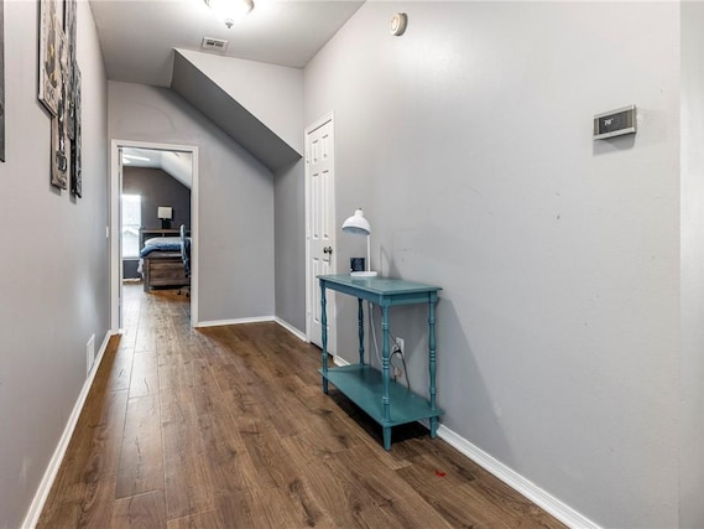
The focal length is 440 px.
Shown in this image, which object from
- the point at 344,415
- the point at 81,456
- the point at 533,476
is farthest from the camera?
the point at 344,415

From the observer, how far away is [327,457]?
6.53 ft

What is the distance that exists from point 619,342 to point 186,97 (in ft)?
15.2

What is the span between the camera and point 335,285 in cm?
259

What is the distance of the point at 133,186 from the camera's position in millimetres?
9970

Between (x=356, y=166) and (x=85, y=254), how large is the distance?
6.29 ft

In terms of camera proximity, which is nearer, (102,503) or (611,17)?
(611,17)

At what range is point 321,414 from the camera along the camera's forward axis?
2.47m

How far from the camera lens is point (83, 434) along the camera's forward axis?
88.6 inches

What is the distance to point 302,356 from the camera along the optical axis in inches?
145

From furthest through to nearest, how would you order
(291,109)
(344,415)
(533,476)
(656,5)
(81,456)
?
(291,109)
(344,415)
(81,456)
(533,476)
(656,5)

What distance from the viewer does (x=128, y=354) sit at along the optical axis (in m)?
3.77

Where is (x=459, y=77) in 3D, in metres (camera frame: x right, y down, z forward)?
(0.50, -0.87, 2.00)

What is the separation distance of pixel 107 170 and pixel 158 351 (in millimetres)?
1924

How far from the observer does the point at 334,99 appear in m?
3.47

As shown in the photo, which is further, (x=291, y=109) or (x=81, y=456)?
(x=291, y=109)

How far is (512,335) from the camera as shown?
5.69ft

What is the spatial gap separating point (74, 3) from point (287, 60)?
6.05 ft

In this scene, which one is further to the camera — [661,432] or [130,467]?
[130,467]

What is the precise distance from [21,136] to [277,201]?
353cm

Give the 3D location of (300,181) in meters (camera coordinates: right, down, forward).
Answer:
(-0.51, -0.81, 4.29)

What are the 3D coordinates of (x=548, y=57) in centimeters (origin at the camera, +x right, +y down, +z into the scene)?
(71, -74, 154)

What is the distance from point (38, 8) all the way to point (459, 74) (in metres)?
1.73
